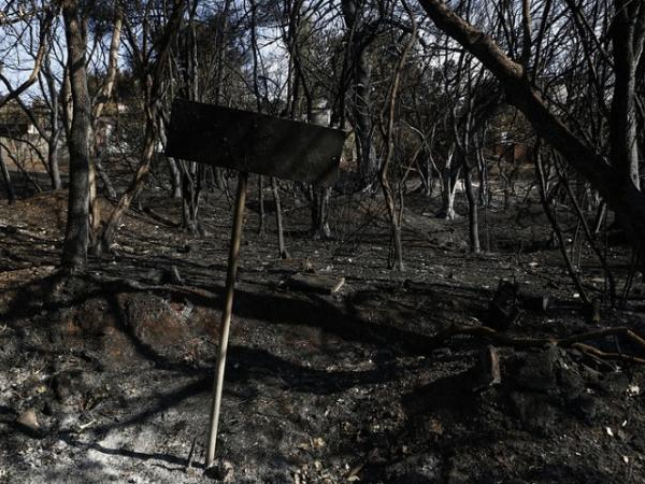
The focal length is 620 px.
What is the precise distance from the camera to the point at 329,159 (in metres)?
3.17

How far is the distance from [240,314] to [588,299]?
279cm

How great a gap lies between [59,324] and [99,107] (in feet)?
7.98

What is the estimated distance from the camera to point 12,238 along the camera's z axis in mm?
7029

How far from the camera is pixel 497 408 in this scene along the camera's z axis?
3.62 m

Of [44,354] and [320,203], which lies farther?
[320,203]

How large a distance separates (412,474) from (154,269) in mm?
3025

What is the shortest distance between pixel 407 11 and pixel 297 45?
1368 mm

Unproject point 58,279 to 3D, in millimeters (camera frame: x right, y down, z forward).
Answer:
(-2049, 288, 4736)

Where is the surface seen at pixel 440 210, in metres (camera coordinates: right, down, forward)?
(2.48, -0.67, 13.08)

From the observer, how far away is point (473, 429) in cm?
353

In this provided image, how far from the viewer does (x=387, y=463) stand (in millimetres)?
3437

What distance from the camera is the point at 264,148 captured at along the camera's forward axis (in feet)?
10.2

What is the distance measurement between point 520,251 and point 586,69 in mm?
3314

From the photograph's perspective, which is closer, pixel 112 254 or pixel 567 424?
pixel 567 424

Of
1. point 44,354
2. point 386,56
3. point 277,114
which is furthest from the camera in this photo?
point 386,56

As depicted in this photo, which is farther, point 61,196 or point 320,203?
point 61,196

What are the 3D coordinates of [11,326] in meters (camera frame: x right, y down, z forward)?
(-2.26, 0.61, 4.42)

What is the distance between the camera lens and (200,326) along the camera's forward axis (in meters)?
4.57

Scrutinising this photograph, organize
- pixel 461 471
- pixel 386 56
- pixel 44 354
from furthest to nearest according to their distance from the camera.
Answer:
pixel 386 56, pixel 44 354, pixel 461 471

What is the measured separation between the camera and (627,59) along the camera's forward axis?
12.5ft

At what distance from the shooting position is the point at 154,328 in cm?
448

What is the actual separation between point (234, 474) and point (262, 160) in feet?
5.59
